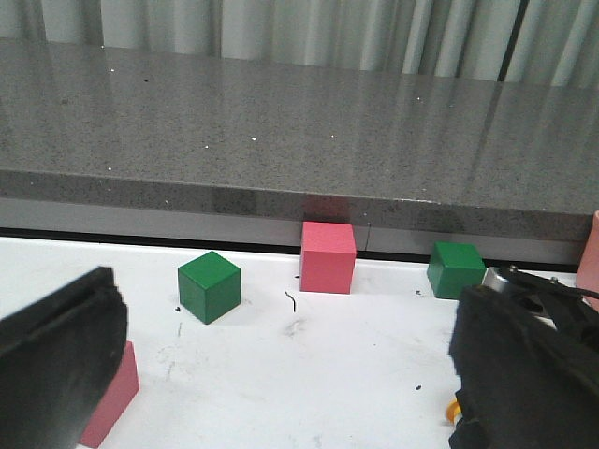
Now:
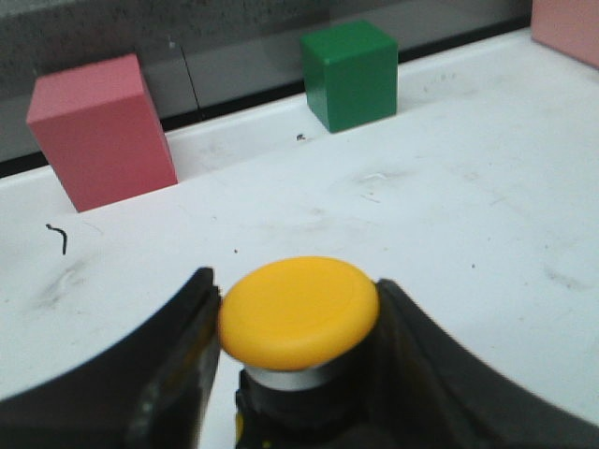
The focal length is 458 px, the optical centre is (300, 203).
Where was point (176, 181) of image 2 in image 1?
[348, 293]
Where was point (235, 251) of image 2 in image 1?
[374, 344]
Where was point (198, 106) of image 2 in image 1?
[365, 249]
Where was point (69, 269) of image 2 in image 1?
[297, 321]
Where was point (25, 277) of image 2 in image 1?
[278, 317]
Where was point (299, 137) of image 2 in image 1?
[417, 291]
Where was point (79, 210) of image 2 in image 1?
[300, 290]
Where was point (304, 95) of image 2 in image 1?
[426, 266]
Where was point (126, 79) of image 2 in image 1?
[347, 240]
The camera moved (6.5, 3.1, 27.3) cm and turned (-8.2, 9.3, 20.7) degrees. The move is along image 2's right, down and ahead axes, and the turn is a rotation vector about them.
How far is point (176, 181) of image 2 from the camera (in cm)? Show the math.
In image 1: (348, 293)
Lens distortion: small
Without the rotation = (348, 293) rotated by (8.2, -9.3, -20.7) degrees = (291, 218)
Disparity in x = 291 − 176 = 115 px
Pixels from centre = 291 − 300 = -9 px
Depth = (focal length × move right − pixels from centre × move ahead) ÷ disparity = (458 × 6.5 − (-9) × 27.3) ÷ 115 = (2977 − (-245.7)) ÷ 115 = 3222.7 ÷ 115 = 28.0 cm
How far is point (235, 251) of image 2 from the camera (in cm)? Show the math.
In image 1: (374, 344)
Lens distortion: small
Without the rotation = (374, 344) rotated by (8.2, -9.3, -20.7) degrees = (331, 254)
Disparity in x = 331 − 235 = 96 px
Pixels from centre = 331 − 300 = 31 px
Depth = (focal length × move right − pixels from centre × move ahead) ÷ disparity = (458 × 6.5 − 31 × 27.3) ÷ 96 = (2977 − 846.3) ÷ 96 = 2130.7 ÷ 96 = 22.2 cm
